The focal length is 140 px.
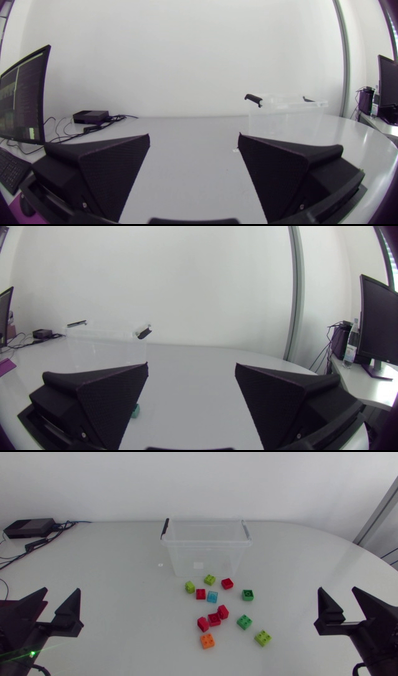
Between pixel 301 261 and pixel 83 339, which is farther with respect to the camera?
pixel 301 261

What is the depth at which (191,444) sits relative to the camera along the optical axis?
203mm

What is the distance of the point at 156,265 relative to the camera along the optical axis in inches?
28.15

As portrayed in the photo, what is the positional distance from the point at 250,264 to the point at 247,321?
0.348 meters

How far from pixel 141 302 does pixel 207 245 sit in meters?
0.498

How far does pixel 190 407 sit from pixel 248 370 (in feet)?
0.942

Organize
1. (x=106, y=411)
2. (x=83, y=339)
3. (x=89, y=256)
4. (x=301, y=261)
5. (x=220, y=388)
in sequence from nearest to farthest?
(x=106, y=411) < (x=83, y=339) < (x=220, y=388) < (x=301, y=261) < (x=89, y=256)

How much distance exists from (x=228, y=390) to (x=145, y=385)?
0.833ft

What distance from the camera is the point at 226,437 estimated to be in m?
0.218

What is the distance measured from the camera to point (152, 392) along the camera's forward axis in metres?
0.364

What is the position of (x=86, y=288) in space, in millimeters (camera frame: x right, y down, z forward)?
(-705, -280, 710)

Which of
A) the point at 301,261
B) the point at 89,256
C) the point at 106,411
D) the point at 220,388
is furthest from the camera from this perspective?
the point at 89,256

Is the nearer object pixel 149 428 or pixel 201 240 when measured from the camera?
pixel 149 428

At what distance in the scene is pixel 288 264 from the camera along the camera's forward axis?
735mm

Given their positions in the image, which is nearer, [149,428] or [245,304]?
[149,428]

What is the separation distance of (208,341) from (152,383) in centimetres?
47.8

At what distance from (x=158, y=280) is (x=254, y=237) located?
2.177 ft

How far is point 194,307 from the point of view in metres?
0.775

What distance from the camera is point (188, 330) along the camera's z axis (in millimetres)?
800

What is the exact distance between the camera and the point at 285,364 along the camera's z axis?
1.845 feet

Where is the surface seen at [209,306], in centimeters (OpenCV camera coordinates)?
(9.2, -13.9, 77.8)

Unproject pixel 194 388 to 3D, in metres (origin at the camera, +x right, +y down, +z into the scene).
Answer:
(0.005, 0.173, 0.400)

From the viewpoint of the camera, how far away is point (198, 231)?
68.0 cm
